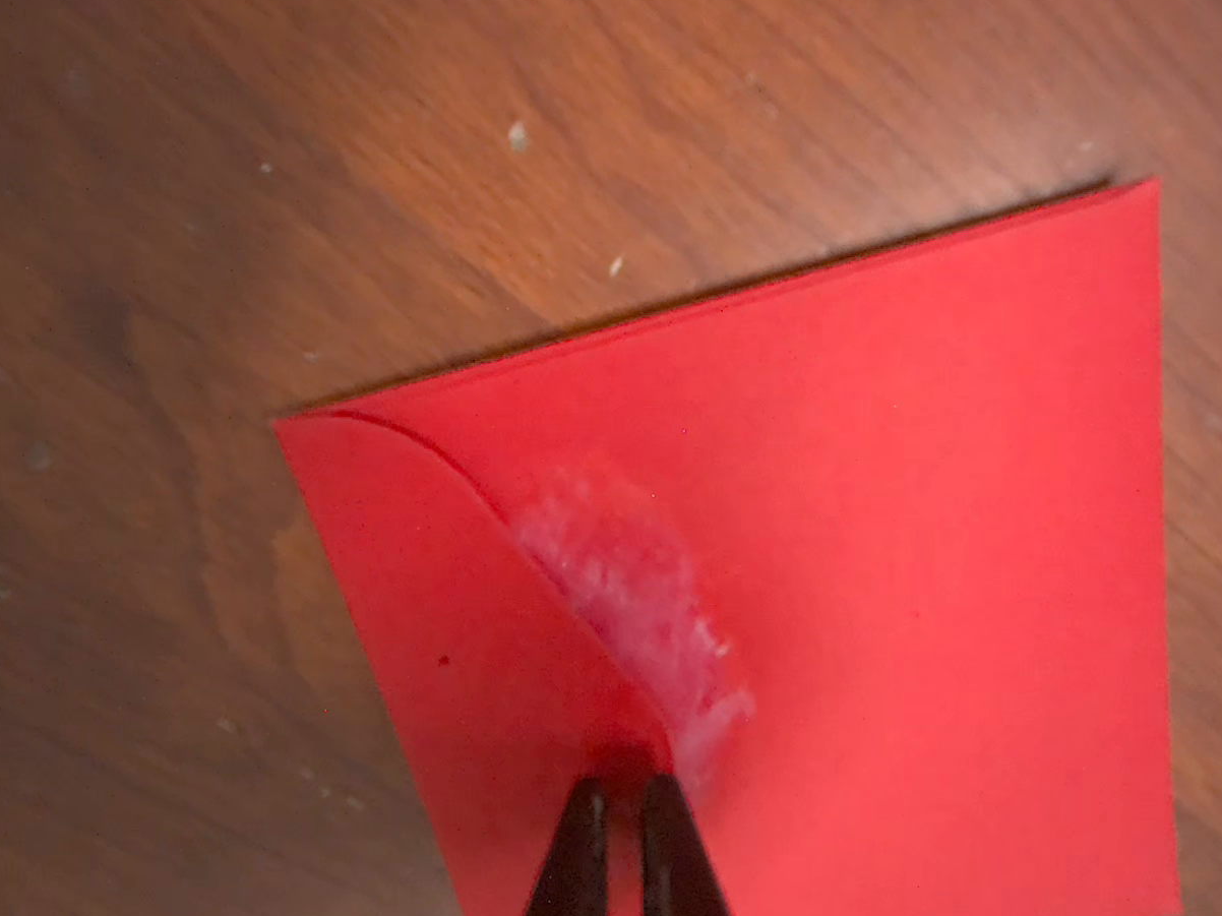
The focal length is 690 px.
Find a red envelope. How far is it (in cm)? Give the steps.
Location: (761, 541)
Edge pixels: (407, 757), (1162, 546)
Span in pixels = √((1162 − 407)² + (757 − 546)²) = 784 px
Actual span ≈ 10.9 cm
Depth = focal length × actual span / span in pixels = 690 × 10.9 / 784 = 9.6 cm
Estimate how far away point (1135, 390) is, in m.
0.091
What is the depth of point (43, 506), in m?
0.087
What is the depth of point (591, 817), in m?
0.082
